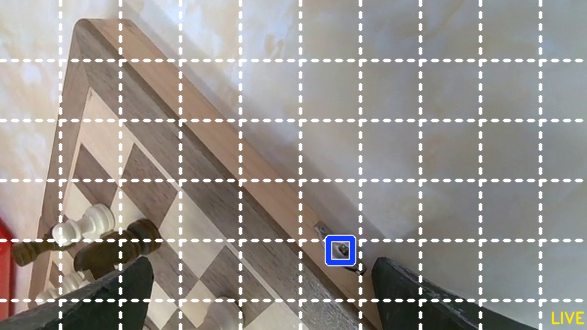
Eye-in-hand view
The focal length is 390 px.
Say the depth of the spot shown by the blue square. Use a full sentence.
The depth of the spot shown by the blue square is 149 millimetres.
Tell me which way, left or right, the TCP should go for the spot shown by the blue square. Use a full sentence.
Horizontally, the spot shown by the blue square is offset from the gripper to the right.
